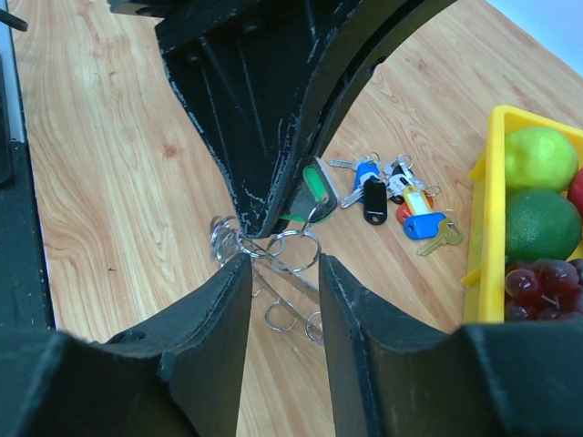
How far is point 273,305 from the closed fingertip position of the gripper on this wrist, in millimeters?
153

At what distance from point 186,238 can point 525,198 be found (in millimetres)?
277

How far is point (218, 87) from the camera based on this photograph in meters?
0.14

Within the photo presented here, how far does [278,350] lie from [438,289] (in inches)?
5.64

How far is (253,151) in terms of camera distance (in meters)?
0.15

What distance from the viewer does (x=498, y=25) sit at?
2.012 feet

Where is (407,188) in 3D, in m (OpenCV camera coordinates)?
(0.110, -0.029, 0.370)

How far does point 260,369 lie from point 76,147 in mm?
256

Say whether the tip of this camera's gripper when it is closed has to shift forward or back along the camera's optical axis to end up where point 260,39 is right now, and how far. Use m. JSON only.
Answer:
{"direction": "back", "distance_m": 0.022}

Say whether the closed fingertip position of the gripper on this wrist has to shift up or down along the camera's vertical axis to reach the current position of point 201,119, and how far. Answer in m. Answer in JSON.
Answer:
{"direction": "up", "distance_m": 0.054}

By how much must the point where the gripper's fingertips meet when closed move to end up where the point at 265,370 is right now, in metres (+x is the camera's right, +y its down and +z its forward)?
(-0.011, 0.087, 0.117)

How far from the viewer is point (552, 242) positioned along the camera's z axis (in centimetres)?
29.7

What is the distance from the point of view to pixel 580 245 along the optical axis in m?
0.37

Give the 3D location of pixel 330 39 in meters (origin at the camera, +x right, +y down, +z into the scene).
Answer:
(0.010, -0.047, 0.101)

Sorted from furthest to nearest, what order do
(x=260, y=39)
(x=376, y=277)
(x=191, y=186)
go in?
(x=191, y=186)
(x=376, y=277)
(x=260, y=39)

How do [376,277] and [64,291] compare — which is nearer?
[64,291]

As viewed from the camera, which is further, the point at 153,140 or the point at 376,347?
the point at 153,140

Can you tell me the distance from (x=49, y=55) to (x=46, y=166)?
16.1 centimetres

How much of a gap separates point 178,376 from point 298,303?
0.25 m

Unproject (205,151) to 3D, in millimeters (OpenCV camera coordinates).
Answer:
(-82, -64, 371)

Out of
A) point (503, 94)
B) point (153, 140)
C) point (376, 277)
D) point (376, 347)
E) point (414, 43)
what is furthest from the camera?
point (414, 43)

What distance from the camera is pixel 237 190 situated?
0.16 meters

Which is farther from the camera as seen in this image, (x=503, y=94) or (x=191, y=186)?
(x=503, y=94)

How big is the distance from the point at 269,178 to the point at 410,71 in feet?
1.41

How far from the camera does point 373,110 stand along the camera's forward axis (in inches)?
17.53

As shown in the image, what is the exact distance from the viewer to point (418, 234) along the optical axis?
1.136ft

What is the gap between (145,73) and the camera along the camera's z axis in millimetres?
422
